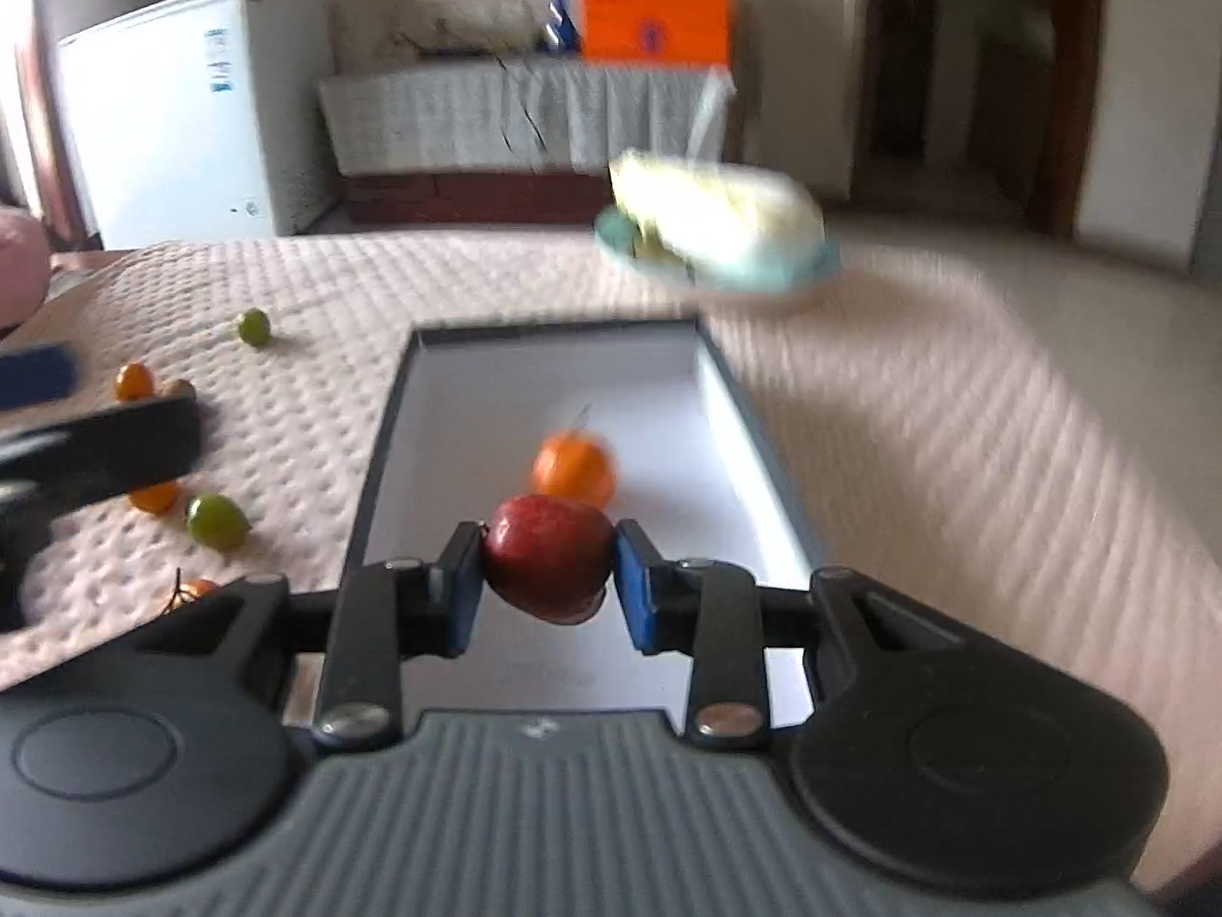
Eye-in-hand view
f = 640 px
Question: Tell me the width of the red fruit at (545,551) in the real world. (Unit: millimeters)
Answer: I'd say 27 mm.

Question: Do you think the red fruit at (545,551) or the pink plush toy is closer to the camera?
Answer: I'd say the red fruit.

